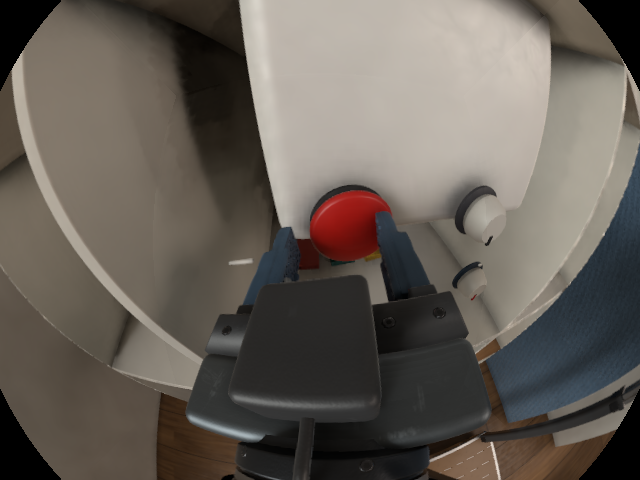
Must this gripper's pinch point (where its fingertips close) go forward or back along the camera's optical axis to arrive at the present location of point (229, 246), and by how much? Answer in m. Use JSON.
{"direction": "forward", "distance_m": 0.147}

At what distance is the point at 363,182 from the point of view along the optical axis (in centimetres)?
15.7

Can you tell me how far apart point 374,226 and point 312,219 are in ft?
0.149

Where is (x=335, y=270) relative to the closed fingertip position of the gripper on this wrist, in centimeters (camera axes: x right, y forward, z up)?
(2.6, 35.2, -7.7)

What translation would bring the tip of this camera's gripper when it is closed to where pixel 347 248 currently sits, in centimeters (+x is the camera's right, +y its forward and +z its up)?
(0.9, 0.5, -1.0)

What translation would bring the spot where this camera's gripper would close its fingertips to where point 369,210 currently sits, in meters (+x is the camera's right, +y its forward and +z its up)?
(0.022, -0.014, 0.017)

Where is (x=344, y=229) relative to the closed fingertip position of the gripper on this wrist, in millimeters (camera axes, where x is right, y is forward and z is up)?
(6, -7, 4)

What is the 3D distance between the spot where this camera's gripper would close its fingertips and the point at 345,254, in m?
0.020

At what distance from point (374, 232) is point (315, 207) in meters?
0.048

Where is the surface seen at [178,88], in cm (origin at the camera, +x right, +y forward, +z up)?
(-16.0, 15.8, 17.1)

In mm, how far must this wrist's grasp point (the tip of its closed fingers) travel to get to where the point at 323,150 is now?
62

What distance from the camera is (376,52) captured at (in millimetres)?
94

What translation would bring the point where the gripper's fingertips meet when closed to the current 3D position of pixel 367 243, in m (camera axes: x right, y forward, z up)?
(0.025, 0.004, -0.006)

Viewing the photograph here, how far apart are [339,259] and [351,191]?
60 mm

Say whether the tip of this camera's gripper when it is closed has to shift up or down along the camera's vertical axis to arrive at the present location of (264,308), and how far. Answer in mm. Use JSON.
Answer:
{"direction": "down", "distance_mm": 21}

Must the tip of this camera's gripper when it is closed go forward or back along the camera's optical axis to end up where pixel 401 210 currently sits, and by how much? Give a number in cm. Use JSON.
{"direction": "forward", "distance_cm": 2.0}

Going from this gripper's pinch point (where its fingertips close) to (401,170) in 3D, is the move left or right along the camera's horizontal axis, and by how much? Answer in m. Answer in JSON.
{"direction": "right", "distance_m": 0.052}

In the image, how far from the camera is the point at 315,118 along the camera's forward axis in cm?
12.2

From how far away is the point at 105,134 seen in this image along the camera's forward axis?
0.250 ft

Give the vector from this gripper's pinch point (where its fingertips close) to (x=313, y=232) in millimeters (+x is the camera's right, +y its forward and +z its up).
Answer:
(-17, -4, 2)
